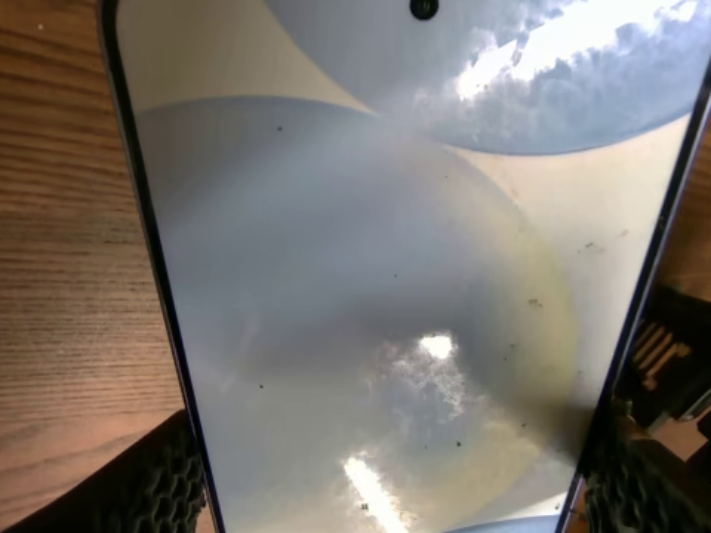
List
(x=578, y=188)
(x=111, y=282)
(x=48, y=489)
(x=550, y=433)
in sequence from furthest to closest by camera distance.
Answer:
(x=48, y=489), (x=111, y=282), (x=550, y=433), (x=578, y=188)

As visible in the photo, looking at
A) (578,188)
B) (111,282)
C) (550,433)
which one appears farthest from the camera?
(111,282)

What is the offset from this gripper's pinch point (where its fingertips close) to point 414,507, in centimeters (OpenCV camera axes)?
(0.8, 1.4, 0.0)

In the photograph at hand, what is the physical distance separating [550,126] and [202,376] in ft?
0.214

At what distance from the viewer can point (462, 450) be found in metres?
0.088

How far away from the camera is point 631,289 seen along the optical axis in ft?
0.239

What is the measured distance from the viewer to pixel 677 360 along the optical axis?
20.8cm

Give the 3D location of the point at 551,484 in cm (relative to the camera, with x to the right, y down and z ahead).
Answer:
(3.9, 4.3, 9.2)

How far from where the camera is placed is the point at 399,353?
7.8 cm

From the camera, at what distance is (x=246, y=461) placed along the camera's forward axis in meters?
0.090

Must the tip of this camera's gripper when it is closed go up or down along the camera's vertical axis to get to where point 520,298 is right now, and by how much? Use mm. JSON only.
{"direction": "up", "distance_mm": 29}

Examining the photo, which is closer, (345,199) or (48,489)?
(345,199)

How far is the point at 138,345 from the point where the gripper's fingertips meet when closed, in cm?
14.0

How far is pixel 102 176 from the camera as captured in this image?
16.7 cm

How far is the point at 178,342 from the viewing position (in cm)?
7.7

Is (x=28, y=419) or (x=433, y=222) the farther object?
(x=28, y=419)

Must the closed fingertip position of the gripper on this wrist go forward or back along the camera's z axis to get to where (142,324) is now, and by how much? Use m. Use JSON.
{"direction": "forward", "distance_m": 0.101}

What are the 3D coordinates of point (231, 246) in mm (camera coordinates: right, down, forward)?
(-18, -3, 70)

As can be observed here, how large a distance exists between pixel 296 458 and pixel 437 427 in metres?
0.027

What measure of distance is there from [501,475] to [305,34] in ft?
0.272

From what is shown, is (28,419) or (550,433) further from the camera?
(28,419)

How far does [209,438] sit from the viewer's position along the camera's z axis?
0.087 meters

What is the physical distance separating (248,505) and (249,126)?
0.074 meters

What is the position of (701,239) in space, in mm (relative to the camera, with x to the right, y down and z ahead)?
(220, -18, 293)

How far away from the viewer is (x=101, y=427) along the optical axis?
0.694 feet

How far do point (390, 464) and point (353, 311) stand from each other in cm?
3.4
